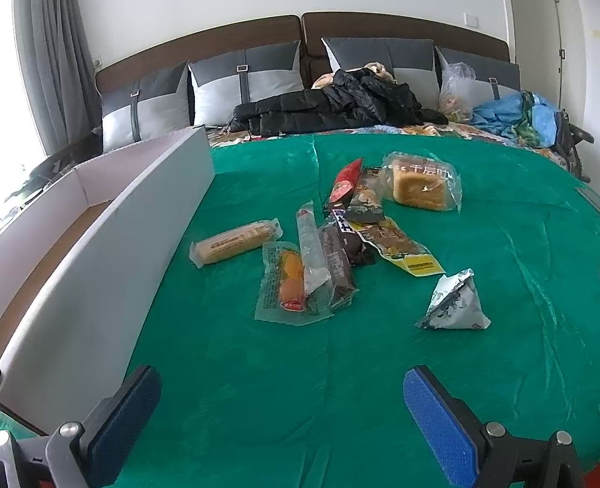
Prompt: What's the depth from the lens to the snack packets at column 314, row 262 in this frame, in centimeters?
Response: Roughly 24.8 cm.

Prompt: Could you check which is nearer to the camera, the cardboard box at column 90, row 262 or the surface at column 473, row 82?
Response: The cardboard box at column 90, row 262.

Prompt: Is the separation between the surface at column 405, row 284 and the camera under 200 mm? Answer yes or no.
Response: No.

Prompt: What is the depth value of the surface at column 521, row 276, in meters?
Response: Roughly 0.241 m.

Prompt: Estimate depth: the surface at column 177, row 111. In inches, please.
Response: Roughly 51.2 in.

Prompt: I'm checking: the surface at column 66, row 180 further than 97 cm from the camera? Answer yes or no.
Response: No.

